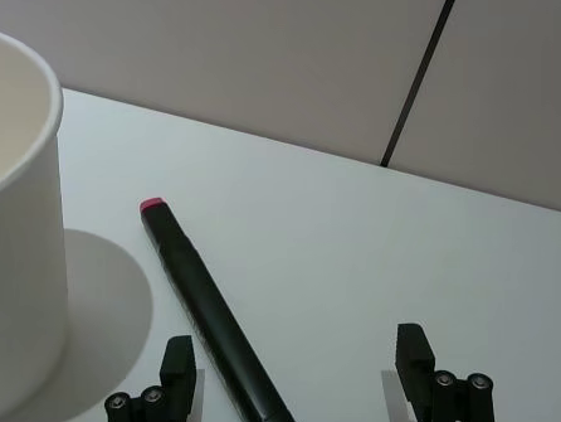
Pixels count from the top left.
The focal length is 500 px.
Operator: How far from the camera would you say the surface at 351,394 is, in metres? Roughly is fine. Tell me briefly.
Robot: 0.20 metres or so.
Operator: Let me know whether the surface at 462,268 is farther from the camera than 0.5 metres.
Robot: No
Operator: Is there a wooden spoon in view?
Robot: No
